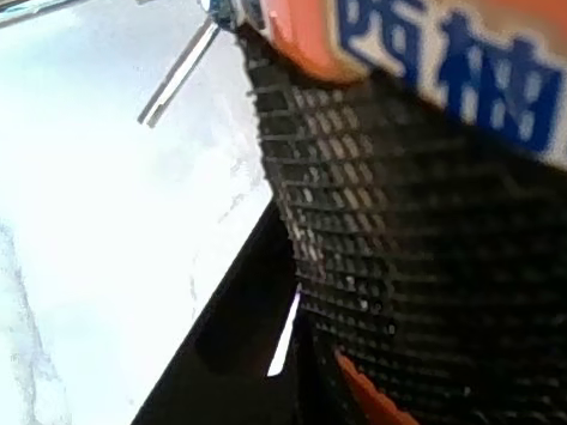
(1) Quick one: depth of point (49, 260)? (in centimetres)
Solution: 64.4 centimeters
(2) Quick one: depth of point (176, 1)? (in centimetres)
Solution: 54.3 centimeters
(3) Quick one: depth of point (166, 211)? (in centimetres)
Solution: 64.9 centimeters
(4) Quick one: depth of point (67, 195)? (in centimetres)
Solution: 61.4 centimeters
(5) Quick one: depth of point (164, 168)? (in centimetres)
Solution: 62.5 centimeters
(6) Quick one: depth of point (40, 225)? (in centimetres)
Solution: 62.3 centimeters
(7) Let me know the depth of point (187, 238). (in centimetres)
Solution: 67.4 centimeters
